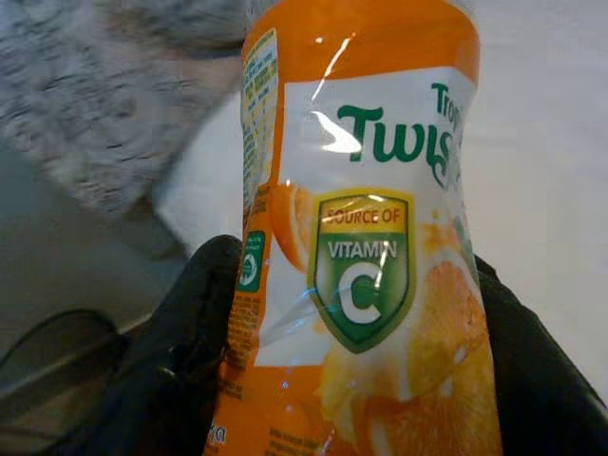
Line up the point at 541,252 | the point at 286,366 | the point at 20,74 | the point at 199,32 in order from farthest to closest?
the point at 199,32, the point at 20,74, the point at 541,252, the point at 286,366

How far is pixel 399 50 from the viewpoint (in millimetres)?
64

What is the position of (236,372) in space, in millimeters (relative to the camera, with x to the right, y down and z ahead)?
(-11, 24, 62)

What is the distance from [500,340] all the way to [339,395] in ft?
0.099

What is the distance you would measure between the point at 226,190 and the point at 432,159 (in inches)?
9.12

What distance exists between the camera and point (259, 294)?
0.064 m

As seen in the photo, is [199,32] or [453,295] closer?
[453,295]

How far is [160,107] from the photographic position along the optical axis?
12.01 inches

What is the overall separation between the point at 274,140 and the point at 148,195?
284 millimetres

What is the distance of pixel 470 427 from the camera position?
5.8 centimetres

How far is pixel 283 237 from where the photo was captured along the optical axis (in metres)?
0.064

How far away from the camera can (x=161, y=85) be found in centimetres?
30.6

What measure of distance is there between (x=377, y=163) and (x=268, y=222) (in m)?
0.021

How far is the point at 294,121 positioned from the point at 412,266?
0.102ft

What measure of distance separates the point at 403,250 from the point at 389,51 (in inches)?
1.30

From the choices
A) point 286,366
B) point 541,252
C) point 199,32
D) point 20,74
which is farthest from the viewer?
point 199,32

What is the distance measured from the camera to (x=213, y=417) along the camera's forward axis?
0.062 meters

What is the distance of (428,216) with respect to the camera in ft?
0.204

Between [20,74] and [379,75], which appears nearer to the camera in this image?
[379,75]

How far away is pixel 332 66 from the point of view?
65 mm

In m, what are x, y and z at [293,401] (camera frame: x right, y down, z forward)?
(-0.002, 0.026, 0.057)

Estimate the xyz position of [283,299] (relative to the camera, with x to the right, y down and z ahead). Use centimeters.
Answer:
(-0.3, 1.2, 6.1)
